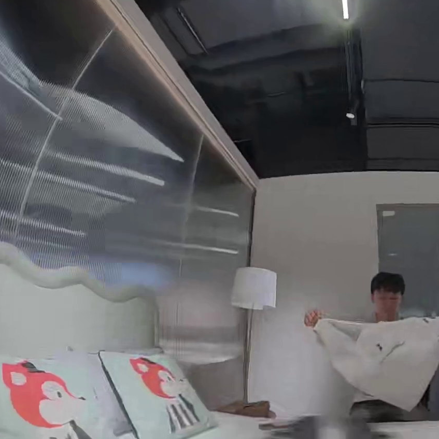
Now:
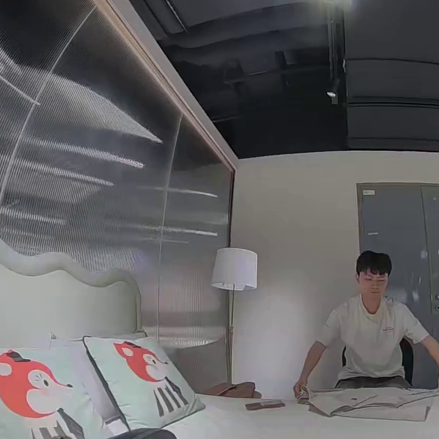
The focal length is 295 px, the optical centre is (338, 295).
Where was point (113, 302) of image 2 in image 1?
[130, 317]
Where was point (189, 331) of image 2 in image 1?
[207, 348]
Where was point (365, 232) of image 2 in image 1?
[385, 253]
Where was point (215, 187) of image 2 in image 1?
[236, 207]
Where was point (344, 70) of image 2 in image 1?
[362, 91]
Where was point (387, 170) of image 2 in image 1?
[406, 190]
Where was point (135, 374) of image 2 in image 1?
[149, 390]
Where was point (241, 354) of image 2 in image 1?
[257, 372]
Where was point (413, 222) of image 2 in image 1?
[432, 243]
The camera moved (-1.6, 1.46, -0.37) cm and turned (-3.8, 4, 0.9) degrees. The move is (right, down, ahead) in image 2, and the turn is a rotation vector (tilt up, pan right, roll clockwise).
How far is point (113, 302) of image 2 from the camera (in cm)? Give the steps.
Match in image 1: (130, 317)
Lens distortion: too large to triangulate
Depth by eye ~ 117.6 cm
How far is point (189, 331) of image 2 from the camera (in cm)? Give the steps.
Match in image 1: (207, 348)
Lens distortion: too large to triangulate
Depth by eye ~ 209.5 cm
